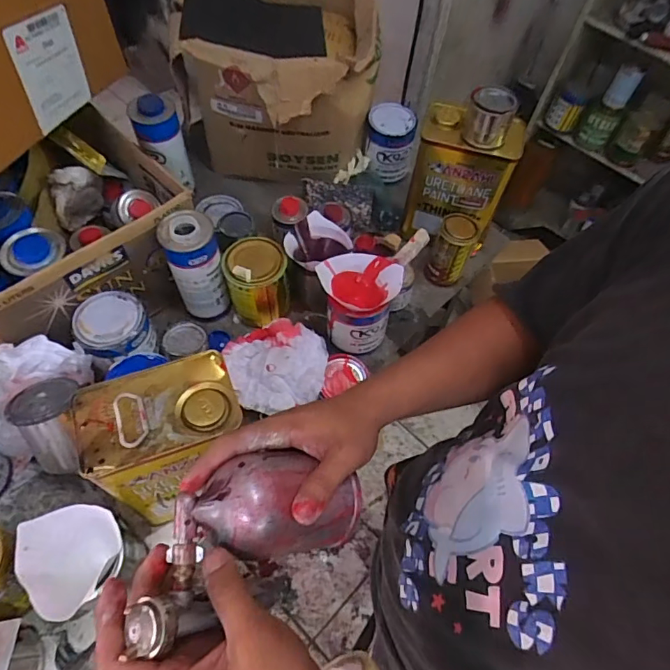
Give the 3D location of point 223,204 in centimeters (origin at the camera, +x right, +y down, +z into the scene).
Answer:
(-23.9, -27.9, 103.0)

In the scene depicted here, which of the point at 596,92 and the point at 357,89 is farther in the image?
the point at 596,92

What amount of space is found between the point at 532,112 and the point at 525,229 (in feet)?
1.625

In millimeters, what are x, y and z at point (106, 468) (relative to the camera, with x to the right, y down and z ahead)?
(-229, 134, 481)

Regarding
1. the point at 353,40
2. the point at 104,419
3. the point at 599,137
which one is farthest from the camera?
the point at 599,137

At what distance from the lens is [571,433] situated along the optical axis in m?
0.282

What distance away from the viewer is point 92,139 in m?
0.866

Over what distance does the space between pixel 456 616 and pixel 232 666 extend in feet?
0.484

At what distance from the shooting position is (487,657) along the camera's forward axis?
29.0 centimetres

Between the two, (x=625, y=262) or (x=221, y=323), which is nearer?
(x=625, y=262)

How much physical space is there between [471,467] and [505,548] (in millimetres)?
75

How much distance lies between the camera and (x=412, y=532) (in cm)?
39.7

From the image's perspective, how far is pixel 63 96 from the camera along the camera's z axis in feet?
2.389

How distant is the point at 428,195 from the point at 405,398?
582 millimetres

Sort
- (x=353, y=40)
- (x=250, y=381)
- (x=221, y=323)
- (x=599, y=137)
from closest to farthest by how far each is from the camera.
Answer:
(x=250, y=381) < (x=221, y=323) < (x=353, y=40) < (x=599, y=137)

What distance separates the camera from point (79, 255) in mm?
681

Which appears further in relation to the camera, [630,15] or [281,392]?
[630,15]

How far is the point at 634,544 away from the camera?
0.737 ft

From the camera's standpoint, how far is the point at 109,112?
226.2 cm

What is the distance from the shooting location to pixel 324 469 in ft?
1.108

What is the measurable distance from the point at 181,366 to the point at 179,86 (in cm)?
66.2

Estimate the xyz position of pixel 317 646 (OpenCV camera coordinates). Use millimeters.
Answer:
(-45, 797, 1227)

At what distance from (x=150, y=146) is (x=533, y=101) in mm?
1483
